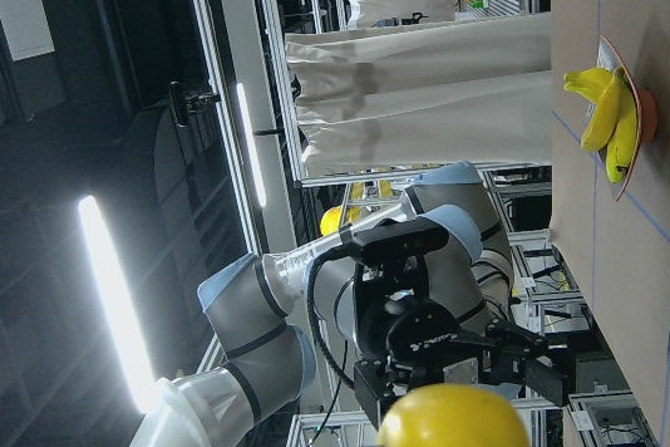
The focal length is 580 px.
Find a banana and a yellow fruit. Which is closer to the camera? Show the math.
Banana: pixel (621, 143), depth ≈ 93.3 cm
Yellow fruit: pixel (443, 423), depth ≈ 13.9 cm
Comparison: 13.9 < 93.3
Closer: yellow fruit
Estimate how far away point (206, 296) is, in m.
0.959
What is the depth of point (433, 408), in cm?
14.4
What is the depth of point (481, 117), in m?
2.101
